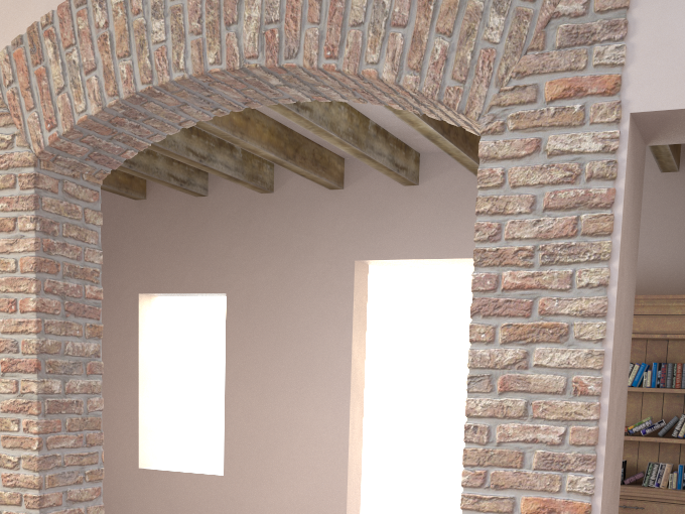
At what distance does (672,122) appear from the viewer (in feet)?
9.55

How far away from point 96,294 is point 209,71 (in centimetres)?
112

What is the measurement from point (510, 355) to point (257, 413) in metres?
3.94

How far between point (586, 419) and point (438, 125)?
8.31 feet

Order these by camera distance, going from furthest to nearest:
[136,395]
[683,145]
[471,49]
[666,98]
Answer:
[136,395] > [683,145] > [471,49] > [666,98]

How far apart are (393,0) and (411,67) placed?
22 centimetres

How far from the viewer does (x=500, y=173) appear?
2.96 meters

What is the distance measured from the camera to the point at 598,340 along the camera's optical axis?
2763 millimetres

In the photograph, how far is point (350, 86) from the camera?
342cm

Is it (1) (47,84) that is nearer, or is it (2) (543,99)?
(2) (543,99)

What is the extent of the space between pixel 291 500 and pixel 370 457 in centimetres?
301

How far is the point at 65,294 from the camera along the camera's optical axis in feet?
12.7

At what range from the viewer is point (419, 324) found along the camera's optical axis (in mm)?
9235

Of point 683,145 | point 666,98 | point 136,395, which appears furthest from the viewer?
point 136,395

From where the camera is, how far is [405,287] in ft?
30.7

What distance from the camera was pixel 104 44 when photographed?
12.1 ft

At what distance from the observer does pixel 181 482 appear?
6.76 m

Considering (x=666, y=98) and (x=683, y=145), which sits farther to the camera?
(x=683, y=145)

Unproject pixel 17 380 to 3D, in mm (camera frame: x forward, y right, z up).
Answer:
(3711, -1303, -487)

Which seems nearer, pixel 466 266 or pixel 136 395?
pixel 466 266

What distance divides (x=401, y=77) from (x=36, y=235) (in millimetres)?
1573

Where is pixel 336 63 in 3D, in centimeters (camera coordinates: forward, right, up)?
(326, -1, 60)

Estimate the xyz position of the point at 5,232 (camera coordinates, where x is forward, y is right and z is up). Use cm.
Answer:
(380, -132, 8)
